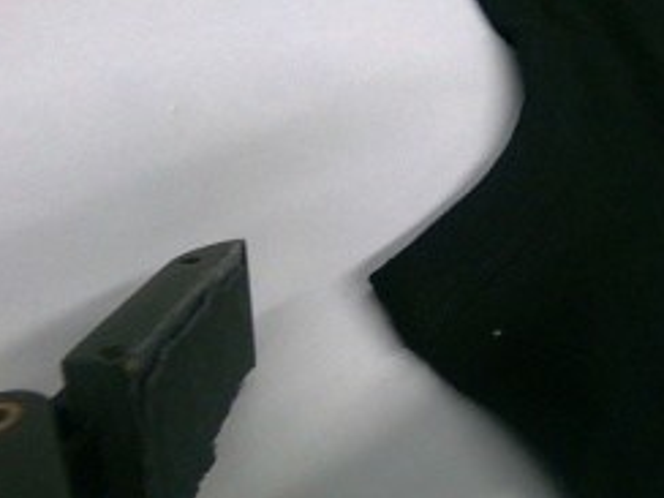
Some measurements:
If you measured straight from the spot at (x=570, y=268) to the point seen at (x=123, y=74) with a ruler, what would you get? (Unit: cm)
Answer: 10.7 cm
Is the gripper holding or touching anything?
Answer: No, the visible gripper finger doesn't appear to be holding or touching anything.
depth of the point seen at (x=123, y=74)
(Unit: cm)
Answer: 13.6 cm
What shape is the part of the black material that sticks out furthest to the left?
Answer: It comes to a pointed corner.
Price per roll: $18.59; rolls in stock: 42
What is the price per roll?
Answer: $18.59
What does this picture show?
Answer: A dark gripper finger is at the lower left over a plain white surface, with a piece of black, fabric-like material on the right.
